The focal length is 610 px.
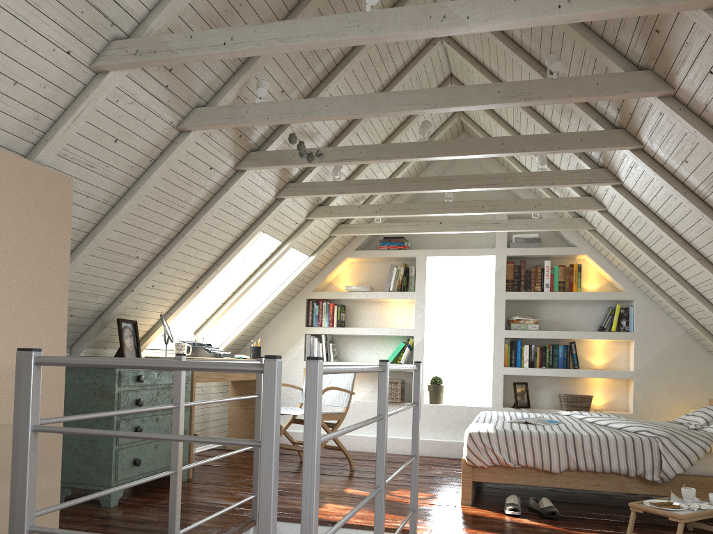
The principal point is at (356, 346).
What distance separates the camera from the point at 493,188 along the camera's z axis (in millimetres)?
3655

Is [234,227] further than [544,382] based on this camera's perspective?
No

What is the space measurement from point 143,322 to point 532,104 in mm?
2814

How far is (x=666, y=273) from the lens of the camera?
4025 millimetres

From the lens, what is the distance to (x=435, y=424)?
5.43 meters

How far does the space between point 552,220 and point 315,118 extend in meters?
2.64

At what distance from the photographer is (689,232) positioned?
3.29 metres

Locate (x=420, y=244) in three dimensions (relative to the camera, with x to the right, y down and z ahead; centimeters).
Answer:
(59, -95, 571)

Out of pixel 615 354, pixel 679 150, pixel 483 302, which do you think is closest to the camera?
pixel 679 150

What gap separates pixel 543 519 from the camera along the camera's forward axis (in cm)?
329

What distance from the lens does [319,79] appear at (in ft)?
10.9

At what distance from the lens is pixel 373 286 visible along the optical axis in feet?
19.1

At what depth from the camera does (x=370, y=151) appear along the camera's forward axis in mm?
3227

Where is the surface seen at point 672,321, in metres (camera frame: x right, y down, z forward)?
(2.56, -0.20, 4.97)

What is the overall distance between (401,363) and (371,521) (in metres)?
2.64

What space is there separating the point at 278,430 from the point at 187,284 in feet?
9.75

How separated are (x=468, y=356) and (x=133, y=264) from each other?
10.7 feet

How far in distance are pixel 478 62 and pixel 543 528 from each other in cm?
275

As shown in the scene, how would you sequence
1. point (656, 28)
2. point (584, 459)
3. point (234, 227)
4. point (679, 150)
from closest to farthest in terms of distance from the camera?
point (656, 28) → point (679, 150) → point (584, 459) → point (234, 227)

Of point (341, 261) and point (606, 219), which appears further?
point (341, 261)

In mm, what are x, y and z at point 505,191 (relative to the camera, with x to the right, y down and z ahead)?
(1343, -1402, 5532)

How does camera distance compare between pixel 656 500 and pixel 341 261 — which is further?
pixel 341 261

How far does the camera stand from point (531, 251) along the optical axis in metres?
5.26
